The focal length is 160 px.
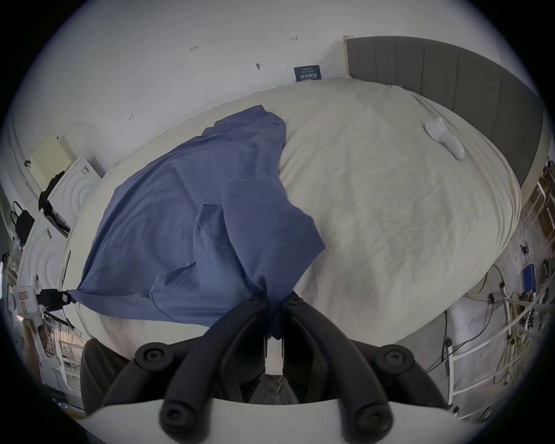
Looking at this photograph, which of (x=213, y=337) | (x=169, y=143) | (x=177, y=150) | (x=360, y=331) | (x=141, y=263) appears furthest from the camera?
(x=169, y=143)

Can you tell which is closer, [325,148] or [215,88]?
[325,148]

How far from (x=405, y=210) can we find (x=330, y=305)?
0.14m

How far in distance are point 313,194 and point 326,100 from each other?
40.7cm

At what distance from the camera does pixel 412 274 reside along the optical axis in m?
0.12

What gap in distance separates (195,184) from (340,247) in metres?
0.26

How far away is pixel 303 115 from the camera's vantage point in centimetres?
35.4

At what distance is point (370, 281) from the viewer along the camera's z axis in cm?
13.3

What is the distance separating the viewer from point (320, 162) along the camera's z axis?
0.24 meters

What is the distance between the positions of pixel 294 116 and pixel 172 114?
3.388 feet

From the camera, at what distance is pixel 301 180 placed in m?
0.22

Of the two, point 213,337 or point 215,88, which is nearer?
point 213,337

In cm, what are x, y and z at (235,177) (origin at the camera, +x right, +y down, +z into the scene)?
(-6.9, -7.3, 25.5)

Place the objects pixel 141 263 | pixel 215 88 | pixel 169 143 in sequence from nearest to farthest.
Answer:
pixel 141 263, pixel 169 143, pixel 215 88

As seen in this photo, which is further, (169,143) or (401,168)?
(169,143)

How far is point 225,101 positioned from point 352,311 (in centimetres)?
122.1

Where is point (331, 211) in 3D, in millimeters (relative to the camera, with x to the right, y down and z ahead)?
(62, -12, 183)

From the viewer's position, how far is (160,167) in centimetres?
33.7

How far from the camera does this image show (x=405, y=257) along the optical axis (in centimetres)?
13.5

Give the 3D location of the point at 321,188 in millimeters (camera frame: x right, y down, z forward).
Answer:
(57, -44, 206)

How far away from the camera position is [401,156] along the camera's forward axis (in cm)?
21.4

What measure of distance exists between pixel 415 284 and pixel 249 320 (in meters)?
0.16

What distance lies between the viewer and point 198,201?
0.24 m
